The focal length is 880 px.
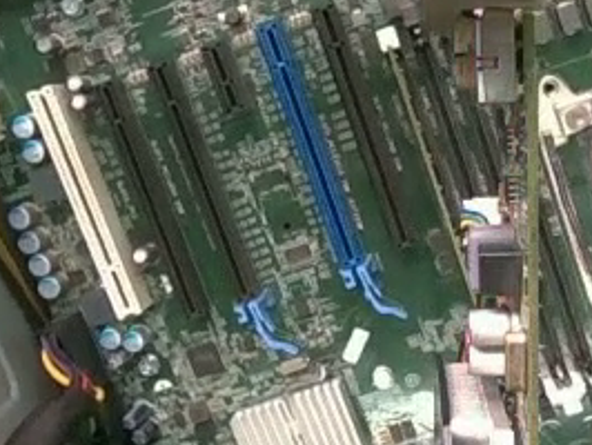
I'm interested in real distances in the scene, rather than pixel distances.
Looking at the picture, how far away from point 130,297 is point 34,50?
0.09 meters

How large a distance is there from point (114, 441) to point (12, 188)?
0.327ft

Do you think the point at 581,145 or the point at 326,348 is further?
the point at 326,348

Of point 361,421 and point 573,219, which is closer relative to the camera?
point 573,219

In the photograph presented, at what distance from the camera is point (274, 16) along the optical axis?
0.31m

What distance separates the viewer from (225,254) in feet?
1.06

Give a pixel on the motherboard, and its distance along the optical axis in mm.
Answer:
(168, 41), 322 mm

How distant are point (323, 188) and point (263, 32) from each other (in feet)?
0.19

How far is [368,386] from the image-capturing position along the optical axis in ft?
1.09

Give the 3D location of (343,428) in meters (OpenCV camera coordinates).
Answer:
(0.018, 0.077, 0.327)

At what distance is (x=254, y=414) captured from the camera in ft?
1.09

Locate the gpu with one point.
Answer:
(486, 419)

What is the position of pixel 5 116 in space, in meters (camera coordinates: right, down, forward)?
(-0.103, -0.038, 0.334)

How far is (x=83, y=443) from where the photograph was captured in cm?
31.0

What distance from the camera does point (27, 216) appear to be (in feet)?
1.09

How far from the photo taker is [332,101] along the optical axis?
315mm

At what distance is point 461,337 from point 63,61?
175 millimetres

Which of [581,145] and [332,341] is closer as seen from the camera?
[581,145]

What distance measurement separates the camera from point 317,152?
0.31 metres
